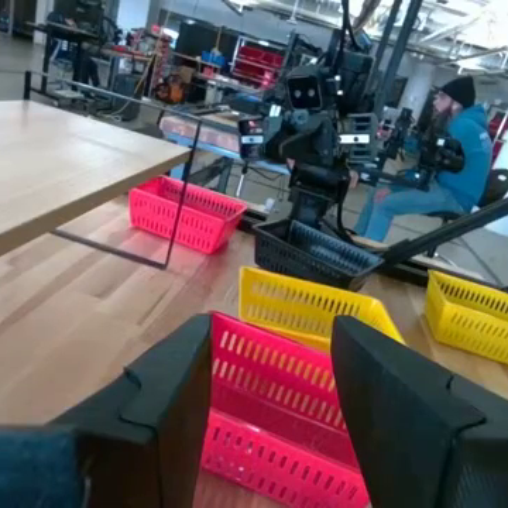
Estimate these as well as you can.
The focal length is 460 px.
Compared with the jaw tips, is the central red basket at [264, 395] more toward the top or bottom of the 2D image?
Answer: The central red basket at [264, 395] is nearer the bottom of the 2D image than the jaw tips.
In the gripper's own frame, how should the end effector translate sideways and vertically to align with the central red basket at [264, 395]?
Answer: Move 10 millimetres to the right and 179 millimetres down.
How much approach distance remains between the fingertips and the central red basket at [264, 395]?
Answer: Close to 218 millimetres.
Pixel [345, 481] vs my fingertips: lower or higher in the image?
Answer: In the image, pixel [345, 481] appears lower than the fingertips.
